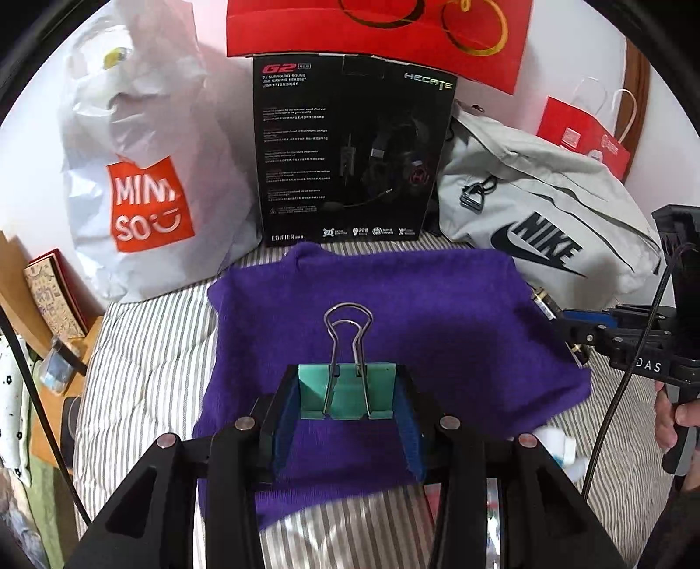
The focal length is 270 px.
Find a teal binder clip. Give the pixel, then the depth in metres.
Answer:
(347, 391), 0.110 metres

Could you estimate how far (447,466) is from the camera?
0.06m

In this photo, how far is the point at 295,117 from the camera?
0.21 m

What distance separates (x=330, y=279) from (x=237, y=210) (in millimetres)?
128

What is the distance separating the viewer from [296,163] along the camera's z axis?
0.25 metres

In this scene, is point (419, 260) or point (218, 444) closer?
point (218, 444)

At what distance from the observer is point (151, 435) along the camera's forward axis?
17.0cm

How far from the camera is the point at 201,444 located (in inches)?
2.66

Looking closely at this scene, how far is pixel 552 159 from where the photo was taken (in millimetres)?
224

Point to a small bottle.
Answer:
(558,442)

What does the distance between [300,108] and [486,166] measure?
0.23 metres

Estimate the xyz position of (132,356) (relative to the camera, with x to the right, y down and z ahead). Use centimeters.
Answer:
(-22.7, 5.7, 21.5)

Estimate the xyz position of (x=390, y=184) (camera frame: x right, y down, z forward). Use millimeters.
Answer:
(52, -140, 291)

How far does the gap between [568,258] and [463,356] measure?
198 millimetres

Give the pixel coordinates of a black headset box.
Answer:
(350,158)

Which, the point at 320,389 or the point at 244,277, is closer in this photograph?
the point at 320,389

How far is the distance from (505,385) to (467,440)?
0.20 m

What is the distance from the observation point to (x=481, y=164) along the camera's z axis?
0.27 metres

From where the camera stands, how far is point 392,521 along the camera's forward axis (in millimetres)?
149

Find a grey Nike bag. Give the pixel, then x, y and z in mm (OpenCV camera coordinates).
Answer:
[538, 218], at (238, -105, 258)

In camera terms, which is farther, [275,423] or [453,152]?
[453,152]

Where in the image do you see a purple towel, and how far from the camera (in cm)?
(437, 315), 27.2 cm

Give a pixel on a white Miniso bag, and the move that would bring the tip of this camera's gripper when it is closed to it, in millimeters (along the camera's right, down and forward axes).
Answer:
[145, 184], offset (-158, -128, 21)
